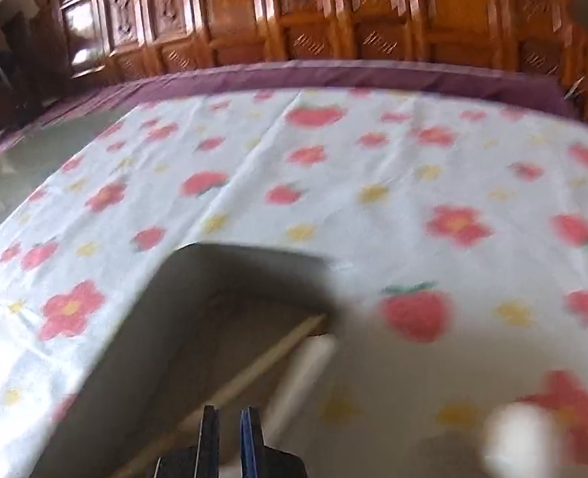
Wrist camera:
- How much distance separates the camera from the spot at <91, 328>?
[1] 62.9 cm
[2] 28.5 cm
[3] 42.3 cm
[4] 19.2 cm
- [2] 28.5 cm
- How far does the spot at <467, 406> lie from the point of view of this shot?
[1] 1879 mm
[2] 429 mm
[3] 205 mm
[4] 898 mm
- [3] 205 mm
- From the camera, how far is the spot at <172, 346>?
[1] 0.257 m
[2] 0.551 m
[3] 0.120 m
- [1] 0.257 m
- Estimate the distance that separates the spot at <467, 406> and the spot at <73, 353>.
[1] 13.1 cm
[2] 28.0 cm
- [2] 28.0 cm
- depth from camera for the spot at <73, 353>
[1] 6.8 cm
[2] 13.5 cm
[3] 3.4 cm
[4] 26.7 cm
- [4] 26.7 cm
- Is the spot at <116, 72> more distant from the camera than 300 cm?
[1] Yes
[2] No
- [2] No
